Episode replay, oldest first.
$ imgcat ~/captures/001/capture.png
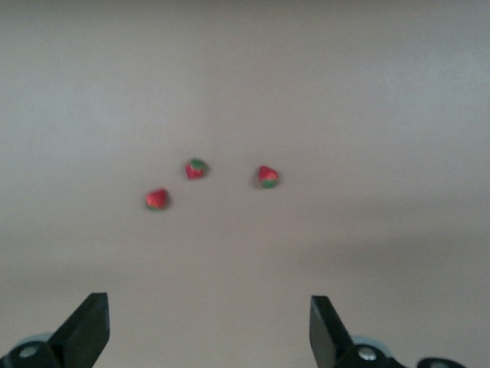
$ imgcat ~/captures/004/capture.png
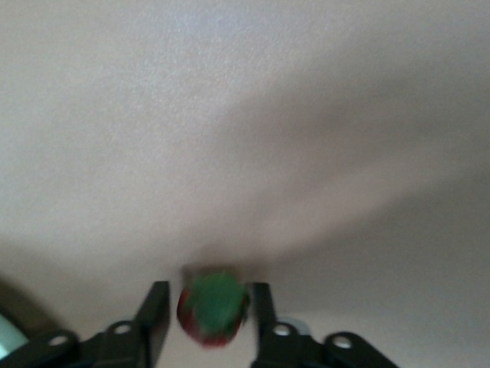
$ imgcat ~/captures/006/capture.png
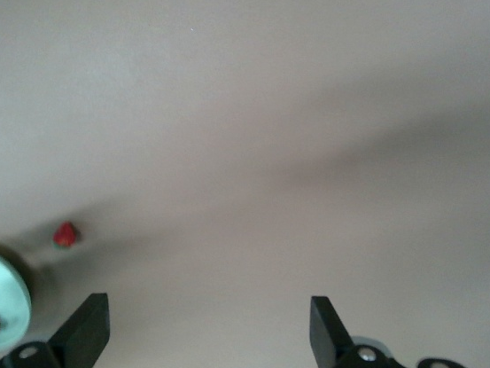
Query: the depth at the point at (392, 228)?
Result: ~46.7 centimeters
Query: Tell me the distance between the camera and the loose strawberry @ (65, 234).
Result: ~49.4 centimeters
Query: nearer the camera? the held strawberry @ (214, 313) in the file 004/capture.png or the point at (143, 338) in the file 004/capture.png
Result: the point at (143, 338) in the file 004/capture.png
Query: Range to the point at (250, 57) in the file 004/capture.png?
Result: ~13.9 centimeters
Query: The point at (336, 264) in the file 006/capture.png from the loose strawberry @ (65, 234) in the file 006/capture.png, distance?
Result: ~39.4 centimeters
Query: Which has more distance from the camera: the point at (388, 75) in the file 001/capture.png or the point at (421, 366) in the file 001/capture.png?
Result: the point at (388, 75) in the file 001/capture.png
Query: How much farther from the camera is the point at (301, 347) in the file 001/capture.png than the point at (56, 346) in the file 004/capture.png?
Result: 51.3 centimeters
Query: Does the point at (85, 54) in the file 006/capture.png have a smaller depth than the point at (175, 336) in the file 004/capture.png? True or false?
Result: false
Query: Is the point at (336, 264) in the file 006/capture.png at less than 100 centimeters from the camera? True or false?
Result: true
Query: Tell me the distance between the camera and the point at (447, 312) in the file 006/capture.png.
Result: ~50.6 centimeters
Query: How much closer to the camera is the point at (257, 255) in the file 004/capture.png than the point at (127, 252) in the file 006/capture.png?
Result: 35.0 centimeters
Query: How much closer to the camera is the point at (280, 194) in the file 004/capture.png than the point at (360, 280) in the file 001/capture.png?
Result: 45.1 centimeters
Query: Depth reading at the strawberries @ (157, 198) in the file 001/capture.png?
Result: ~55.8 centimeters
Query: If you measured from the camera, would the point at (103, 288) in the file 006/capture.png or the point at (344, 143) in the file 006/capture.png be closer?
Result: the point at (344, 143) in the file 006/capture.png
